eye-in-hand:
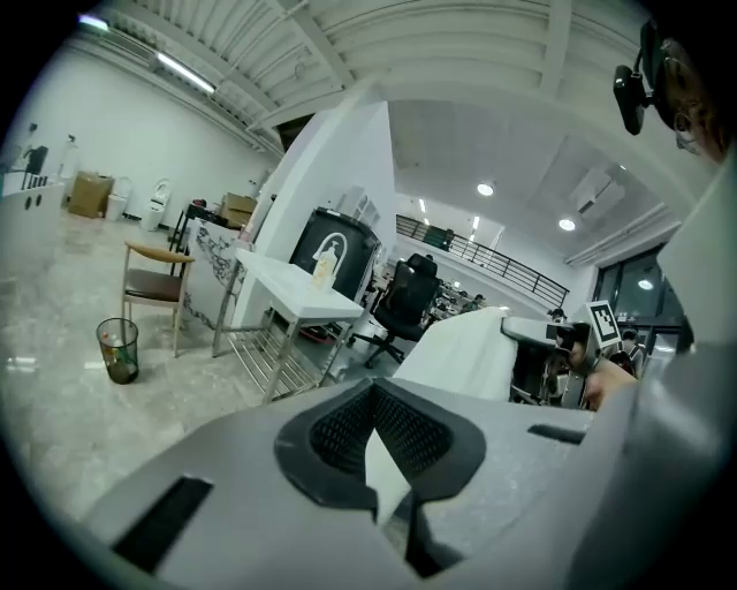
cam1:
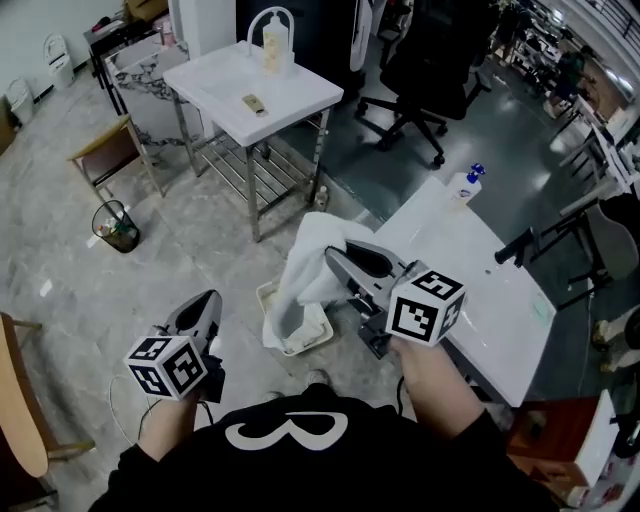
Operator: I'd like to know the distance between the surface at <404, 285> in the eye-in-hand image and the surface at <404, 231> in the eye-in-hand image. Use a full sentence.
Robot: Going straight from the surface at <404, 285> in the eye-in-hand image to the surface at <404, 231> in the eye-in-hand image covers 5.92 meters.
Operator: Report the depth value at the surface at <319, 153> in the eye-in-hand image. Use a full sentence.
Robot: The surface at <319, 153> in the eye-in-hand image is at a depth of 1.12 meters.
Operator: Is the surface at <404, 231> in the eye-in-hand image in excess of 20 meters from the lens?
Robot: no
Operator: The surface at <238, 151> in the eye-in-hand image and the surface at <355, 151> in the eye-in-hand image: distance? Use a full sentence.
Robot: The segment joining the surface at <238, 151> in the eye-in-hand image and the surface at <355, 151> in the eye-in-hand image has a length of 3.00 meters.
